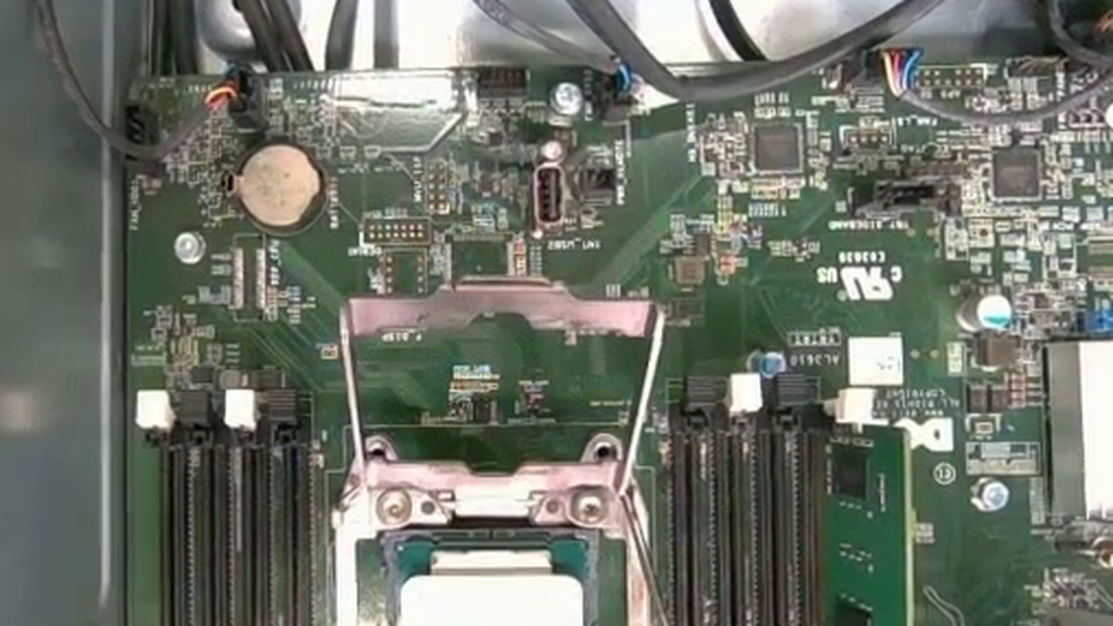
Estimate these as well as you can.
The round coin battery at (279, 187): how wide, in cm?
2.3
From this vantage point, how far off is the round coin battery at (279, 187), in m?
0.211
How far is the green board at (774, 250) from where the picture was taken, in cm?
21.2
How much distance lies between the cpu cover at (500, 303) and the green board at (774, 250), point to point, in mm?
68
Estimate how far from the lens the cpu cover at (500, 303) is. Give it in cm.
21.2
